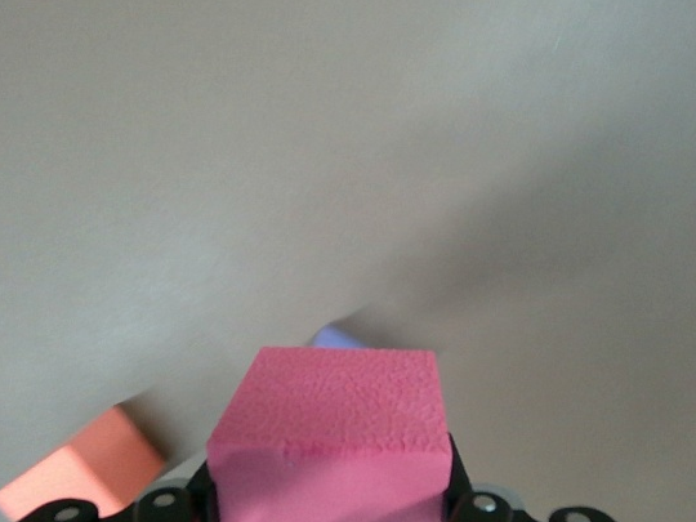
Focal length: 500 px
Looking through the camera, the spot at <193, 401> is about 37 centimetres away.
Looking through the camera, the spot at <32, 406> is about 37 centimetres away.
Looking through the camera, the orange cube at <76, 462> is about 31 centimetres away.
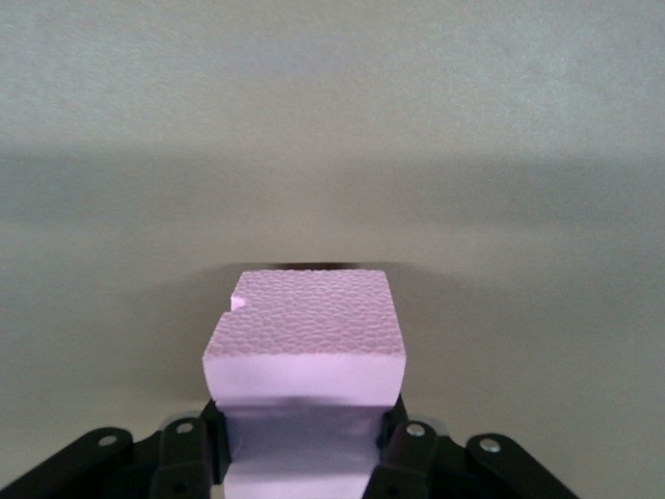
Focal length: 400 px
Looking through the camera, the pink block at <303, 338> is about 12 centimetres away.
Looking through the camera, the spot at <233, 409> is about 12 centimetres away.
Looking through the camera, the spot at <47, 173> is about 17 centimetres away.
